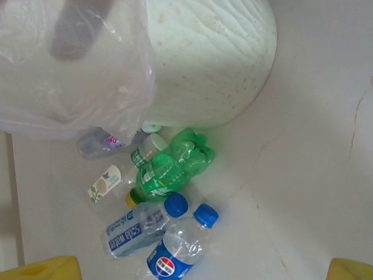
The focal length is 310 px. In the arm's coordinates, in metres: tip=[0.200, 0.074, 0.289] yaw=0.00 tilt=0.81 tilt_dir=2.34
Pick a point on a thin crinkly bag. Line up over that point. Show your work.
Thin crinkly bag: at (54, 63)
Where the gripper would land: (358, 214)
Gap right in the picture ≈ -0.122 m
Gap up in the picture ≈ 0.102 m
Picture right, in the arm's axes = (cos(yaw), sin(yaw)) = (cos(0.00), sin(0.00)) = (1.000, 0.000)
Picture up, in the arm's axes = (-sin(yaw), cos(yaw)) = (0.000, 1.000)
Move = gap right × picture right + gap up × picture up = -0.122 × (1.000, 0.000) + 0.102 × (0.000, 1.000) = (-0.122, 0.102) m
Target = tip + move = (0.200, 0.074) + (-0.122, 0.102) = (0.078, 0.176) m
Distance to move = √((-0.122)² + 0.102²) = 0.159 m
Lined up before moving (within 0.02 m)? 0.159 ≥ 0.02, so no
